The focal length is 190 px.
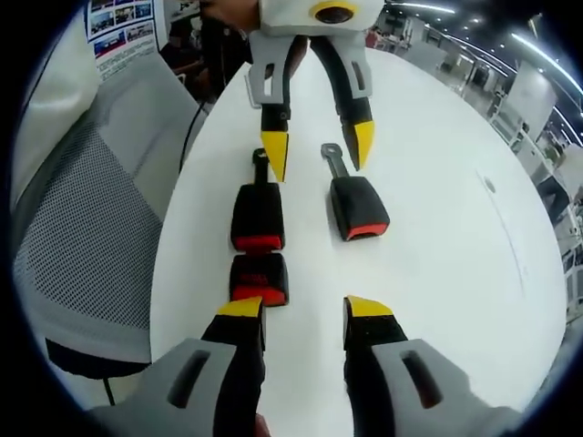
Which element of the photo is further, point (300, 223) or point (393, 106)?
point (393, 106)

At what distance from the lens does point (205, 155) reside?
0.895 feet

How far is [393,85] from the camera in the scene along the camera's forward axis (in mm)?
468

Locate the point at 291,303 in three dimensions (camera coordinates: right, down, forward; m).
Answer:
(-0.005, 0.080, 0.170)

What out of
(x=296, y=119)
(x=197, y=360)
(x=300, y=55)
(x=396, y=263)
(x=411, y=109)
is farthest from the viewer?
(x=411, y=109)

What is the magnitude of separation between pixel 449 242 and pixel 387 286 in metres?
0.129

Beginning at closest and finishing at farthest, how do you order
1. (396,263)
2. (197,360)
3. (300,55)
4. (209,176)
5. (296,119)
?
(197,360)
(300,55)
(396,263)
(209,176)
(296,119)

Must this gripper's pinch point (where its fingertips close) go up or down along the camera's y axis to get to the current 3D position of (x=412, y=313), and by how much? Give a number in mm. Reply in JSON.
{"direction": "down", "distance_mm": 41}

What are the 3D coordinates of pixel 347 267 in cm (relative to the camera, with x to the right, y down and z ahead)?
(5.2, 5.0, 19.1)

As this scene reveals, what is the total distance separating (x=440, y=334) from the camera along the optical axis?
0.146 metres

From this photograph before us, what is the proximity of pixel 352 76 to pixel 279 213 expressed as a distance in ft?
0.471

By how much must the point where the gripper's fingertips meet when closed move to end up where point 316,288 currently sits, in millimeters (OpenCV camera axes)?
(15, 6, 53)

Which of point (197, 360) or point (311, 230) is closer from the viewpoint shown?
point (197, 360)

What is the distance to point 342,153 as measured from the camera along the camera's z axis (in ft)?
0.912

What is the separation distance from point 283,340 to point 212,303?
0.252 ft

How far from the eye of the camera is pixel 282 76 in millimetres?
121

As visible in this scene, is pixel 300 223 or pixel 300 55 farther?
pixel 300 223

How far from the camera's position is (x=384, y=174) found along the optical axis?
265mm

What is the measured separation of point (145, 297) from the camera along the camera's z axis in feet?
0.546

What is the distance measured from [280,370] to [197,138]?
365 mm

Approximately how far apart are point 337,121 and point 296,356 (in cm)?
36.3

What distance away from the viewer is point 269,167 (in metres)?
0.254

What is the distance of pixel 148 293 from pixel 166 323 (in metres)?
0.058

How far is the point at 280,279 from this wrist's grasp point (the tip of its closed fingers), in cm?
3.7

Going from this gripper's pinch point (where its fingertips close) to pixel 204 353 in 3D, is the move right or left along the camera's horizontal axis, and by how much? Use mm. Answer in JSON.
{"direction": "left", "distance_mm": 39}

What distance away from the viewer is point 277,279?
0.506ft

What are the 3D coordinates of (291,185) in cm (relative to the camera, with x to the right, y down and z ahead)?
(-0.6, -4.2, 24.4)
